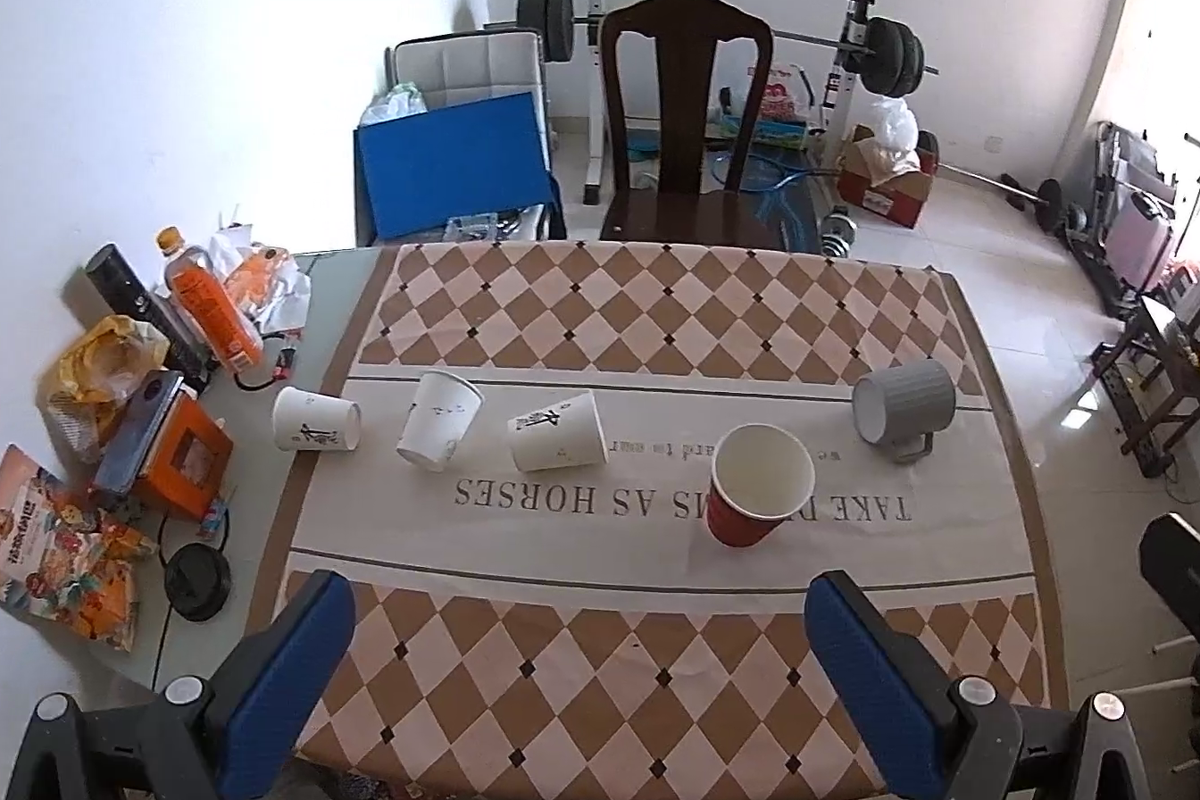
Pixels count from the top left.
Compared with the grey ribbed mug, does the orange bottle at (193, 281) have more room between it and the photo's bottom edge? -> yes
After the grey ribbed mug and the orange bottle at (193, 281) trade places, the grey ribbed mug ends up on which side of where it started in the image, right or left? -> left
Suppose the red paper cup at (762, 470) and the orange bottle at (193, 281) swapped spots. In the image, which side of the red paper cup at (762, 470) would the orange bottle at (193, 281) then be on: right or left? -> right
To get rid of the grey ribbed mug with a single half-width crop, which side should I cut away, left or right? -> right
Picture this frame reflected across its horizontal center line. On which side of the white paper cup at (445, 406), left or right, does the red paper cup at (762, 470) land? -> right
